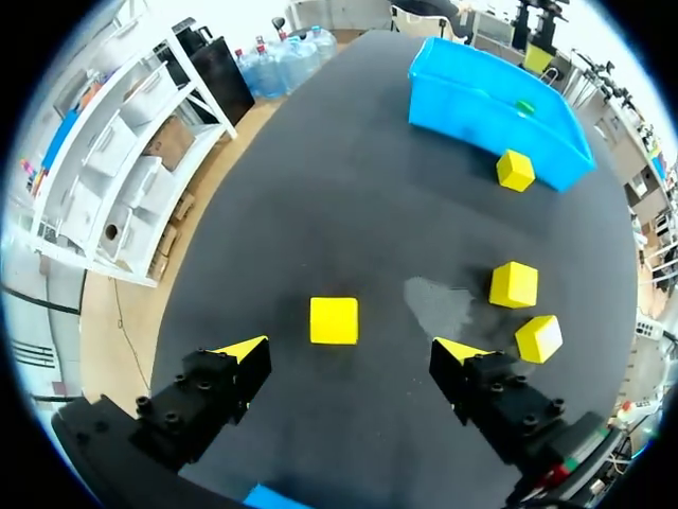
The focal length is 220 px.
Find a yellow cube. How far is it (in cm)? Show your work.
Position in the image: (333, 321)
Edge pixels: (309, 321), (358, 321)
Size in pixels = 358 - 309 = 49 px
Actual size ≈ 3.2 cm
Distance = focal length × actual size / size in pixels = 220 × 3.2 / 49 = 14.4 cm
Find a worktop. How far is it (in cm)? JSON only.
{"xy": [317, 192], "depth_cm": 20.3}
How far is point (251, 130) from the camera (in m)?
1.210
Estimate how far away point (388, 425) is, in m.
0.144
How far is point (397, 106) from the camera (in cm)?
23.0
